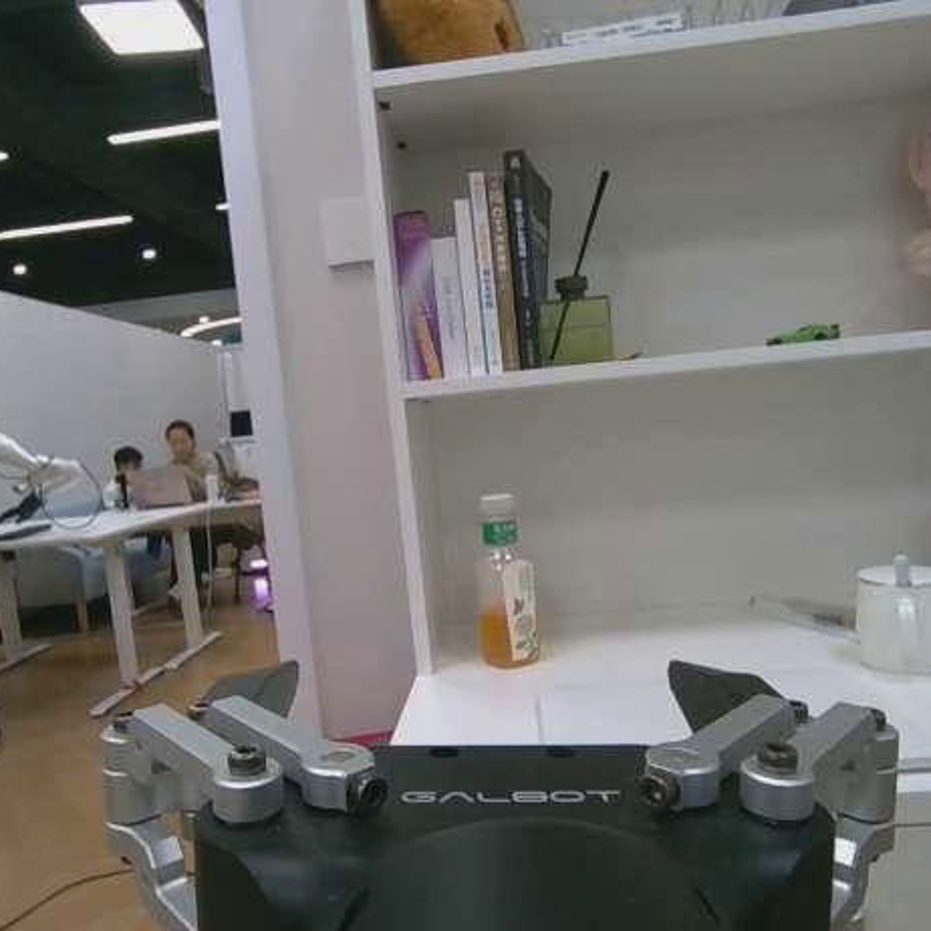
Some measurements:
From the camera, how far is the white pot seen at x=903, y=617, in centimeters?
Its depth is about 78.5 cm.

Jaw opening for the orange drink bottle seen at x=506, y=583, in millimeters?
Just about 66 mm.

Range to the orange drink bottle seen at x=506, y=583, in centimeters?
Looks like 92.4 cm.

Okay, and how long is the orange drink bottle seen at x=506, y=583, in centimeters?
I'd say 20.6 cm.

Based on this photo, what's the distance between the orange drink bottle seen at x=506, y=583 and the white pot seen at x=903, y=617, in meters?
It's about 0.410 m.

